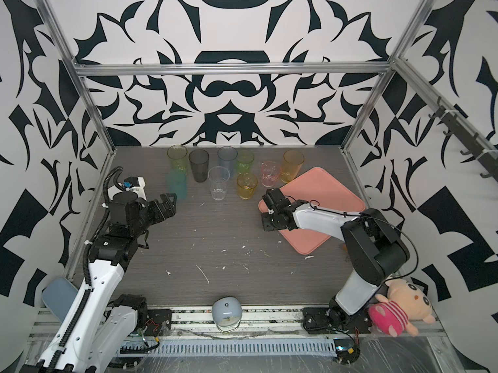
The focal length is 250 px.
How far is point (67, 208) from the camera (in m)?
0.954
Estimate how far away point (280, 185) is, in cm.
109.0
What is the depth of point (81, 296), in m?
0.456
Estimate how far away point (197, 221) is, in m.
0.967
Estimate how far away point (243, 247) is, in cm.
91.0
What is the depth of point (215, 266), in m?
0.867
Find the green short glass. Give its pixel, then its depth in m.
(244, 158), 1.074 m
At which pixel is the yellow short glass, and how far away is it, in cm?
(246, 182), 104.6 cm
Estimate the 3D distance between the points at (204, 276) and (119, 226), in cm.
40.6
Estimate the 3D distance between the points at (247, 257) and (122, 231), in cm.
48.6
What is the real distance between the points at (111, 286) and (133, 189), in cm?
25.7
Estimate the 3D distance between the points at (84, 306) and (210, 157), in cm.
68.2
